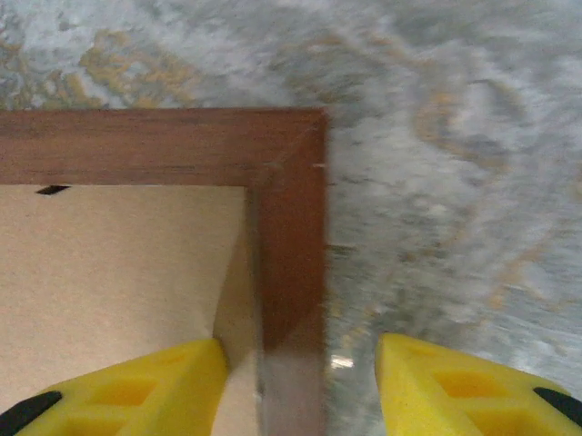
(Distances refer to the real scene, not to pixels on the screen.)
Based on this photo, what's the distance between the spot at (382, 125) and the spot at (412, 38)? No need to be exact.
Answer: 19 millimetres
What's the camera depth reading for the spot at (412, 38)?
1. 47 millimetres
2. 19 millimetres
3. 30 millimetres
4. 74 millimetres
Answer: 4.
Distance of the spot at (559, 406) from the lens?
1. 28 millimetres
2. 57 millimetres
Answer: 2.
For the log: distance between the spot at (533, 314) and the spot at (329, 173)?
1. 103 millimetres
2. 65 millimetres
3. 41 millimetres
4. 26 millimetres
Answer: 2.
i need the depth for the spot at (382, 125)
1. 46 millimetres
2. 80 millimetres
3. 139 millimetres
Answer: 2.
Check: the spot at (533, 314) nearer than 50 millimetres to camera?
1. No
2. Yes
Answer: 1.
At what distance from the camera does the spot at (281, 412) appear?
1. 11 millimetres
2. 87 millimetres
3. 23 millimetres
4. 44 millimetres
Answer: 2.
